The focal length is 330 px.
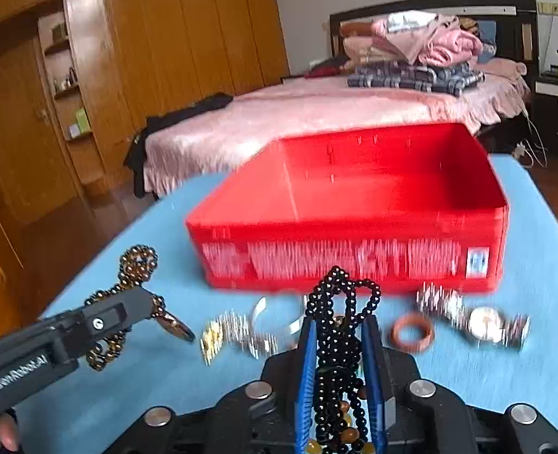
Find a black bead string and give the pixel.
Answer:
(339, 349)

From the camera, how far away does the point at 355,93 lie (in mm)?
1333

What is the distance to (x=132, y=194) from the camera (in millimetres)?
2761

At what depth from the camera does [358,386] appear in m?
0.104

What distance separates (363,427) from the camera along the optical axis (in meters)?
0.093

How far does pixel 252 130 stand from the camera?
1.034m

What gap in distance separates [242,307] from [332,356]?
0.159 m

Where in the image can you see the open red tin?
(355, 208)

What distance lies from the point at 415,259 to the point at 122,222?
2346 millimetres

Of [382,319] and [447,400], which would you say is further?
[382,319]

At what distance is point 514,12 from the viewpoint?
1.429 metres

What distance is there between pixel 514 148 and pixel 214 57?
9.604 feet

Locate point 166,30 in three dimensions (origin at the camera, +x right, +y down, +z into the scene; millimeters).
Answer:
(-1193, -1913, 2754)

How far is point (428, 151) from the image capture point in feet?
1.230

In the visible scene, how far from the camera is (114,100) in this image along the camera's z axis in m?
2.721

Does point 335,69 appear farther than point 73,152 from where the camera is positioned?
No

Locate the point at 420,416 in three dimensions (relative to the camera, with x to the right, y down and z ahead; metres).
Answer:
(0.033, 0.046, 0.066)

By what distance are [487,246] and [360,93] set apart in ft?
4.233
